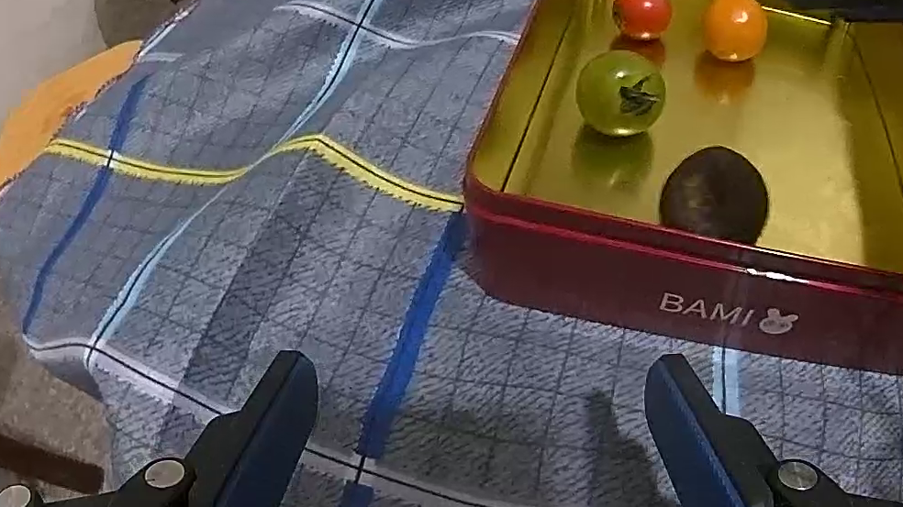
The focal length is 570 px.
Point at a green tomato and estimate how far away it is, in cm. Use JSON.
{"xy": [621, 93], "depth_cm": 21.2}
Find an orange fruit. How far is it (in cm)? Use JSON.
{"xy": [734, 27], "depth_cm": 24.9}
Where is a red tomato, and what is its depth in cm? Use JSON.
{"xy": [642, 13], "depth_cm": 26.5}
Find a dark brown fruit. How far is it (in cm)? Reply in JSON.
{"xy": [713, 198], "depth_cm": 17.8}
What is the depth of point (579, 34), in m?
0.290
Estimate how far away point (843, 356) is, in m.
0.151
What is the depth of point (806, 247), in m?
0.192
